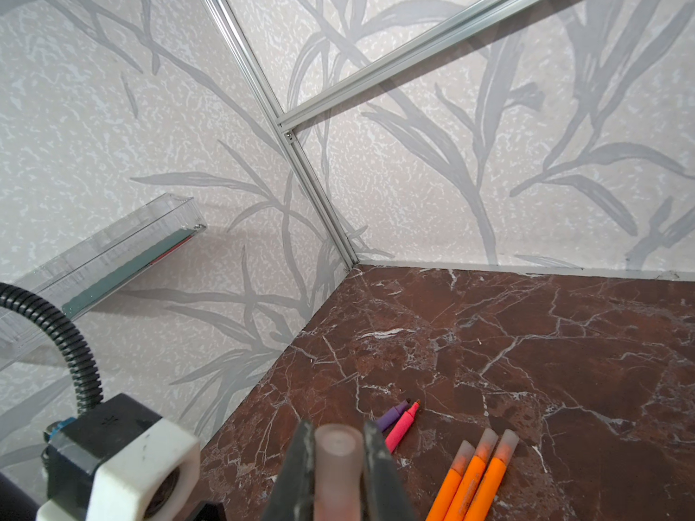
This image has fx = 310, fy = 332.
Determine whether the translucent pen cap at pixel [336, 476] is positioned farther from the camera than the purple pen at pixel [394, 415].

nope

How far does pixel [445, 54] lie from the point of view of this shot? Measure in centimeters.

47 cm

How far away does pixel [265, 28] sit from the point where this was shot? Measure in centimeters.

62 cm

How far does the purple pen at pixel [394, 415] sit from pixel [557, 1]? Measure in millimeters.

528 mm

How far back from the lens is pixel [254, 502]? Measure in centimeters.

46 cm

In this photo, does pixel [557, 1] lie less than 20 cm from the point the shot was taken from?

nope

